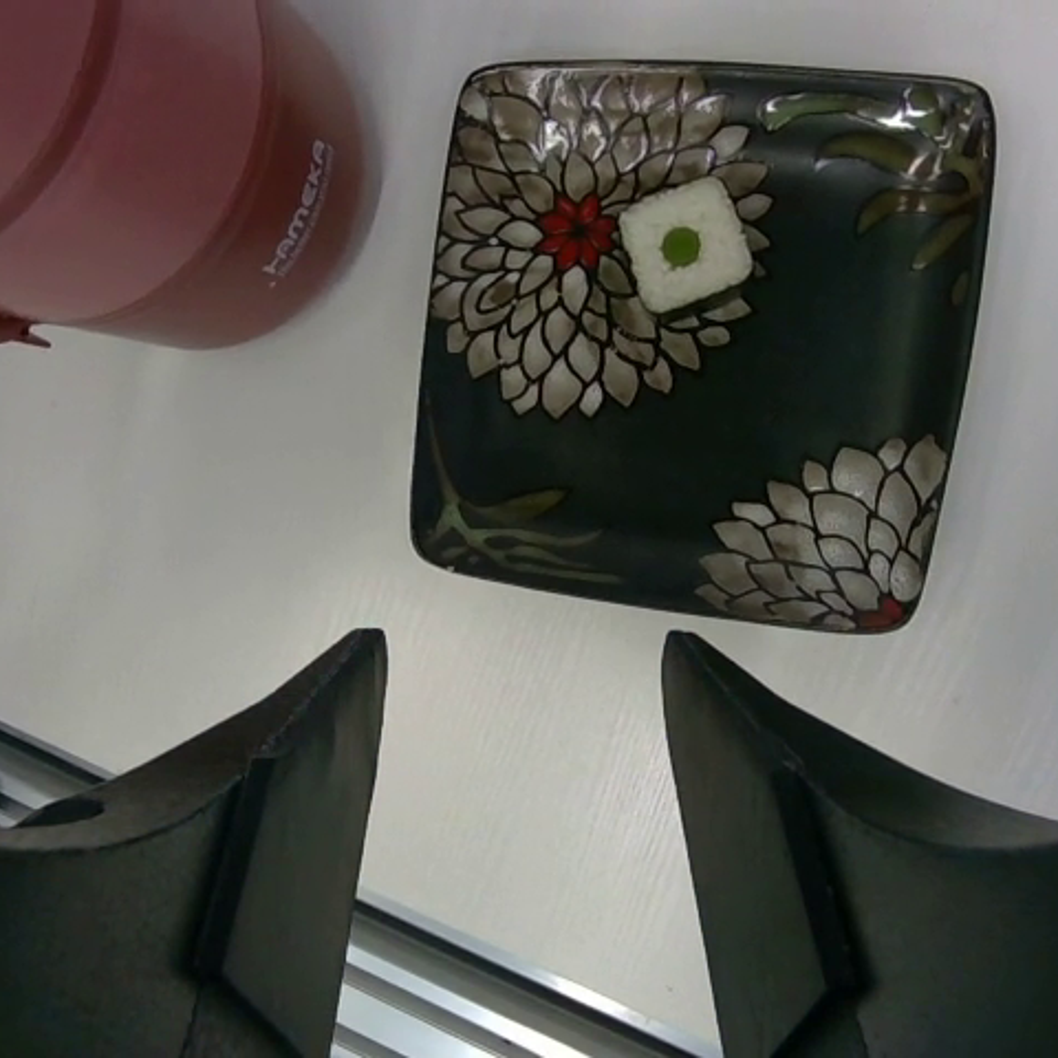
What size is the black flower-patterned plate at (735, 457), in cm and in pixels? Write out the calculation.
Actual size ≈ 19.4 cm
Opposite edges: (662, 606), (734, 66)
Size in the image = √((734 − 662)² + (606 − 66)²) = 545 px
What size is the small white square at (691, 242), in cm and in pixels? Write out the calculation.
Actual size ≈ 3.9 cm
Opposite edges: (633, 262), (742, 226)
Size in the image = √((742 − 633)² + (262 − 226)²) = 115 px
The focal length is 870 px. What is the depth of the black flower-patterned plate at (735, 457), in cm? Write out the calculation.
Depth = focal length × actual size ÷ size in the image = 870 × 19.4 ÷ 545 = 31.0 cm
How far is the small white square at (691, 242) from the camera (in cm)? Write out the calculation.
Depth = focal length × actual size ÷ size in the image = 870 × 3.9 ÷ 115 = 29.5 cm
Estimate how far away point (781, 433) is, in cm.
32.1
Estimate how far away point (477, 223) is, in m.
0.329
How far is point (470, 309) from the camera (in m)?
0.334
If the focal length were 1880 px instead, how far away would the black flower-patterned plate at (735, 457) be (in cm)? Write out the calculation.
Depth = focal length × actual size ÷ size in the image = 1880 × 19.4 ÷ 545 = 66.9 cm
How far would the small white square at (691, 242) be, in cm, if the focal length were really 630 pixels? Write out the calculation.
Depth = focal length × actual size ÷ size in the image = 630 × 3.9 ÷ 115 = 21.4 cm
